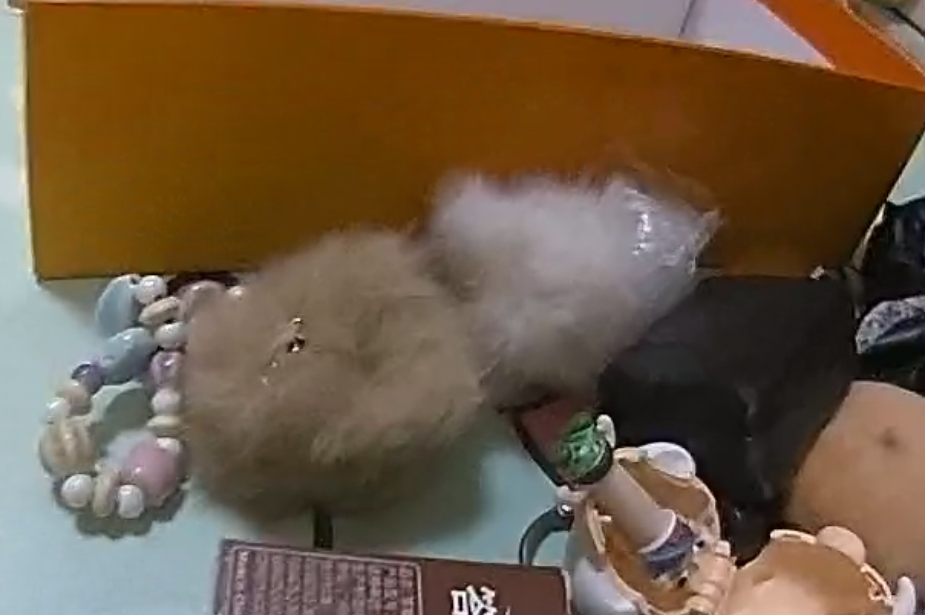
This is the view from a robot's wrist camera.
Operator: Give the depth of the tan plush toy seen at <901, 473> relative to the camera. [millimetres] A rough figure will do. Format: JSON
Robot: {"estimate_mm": 162}
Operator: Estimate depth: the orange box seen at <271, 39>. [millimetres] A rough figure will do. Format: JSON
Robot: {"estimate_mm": 168}
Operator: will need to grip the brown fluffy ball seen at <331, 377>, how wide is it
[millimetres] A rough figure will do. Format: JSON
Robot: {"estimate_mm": 55}
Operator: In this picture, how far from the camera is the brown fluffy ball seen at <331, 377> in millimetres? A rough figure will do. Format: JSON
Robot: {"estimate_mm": 158}
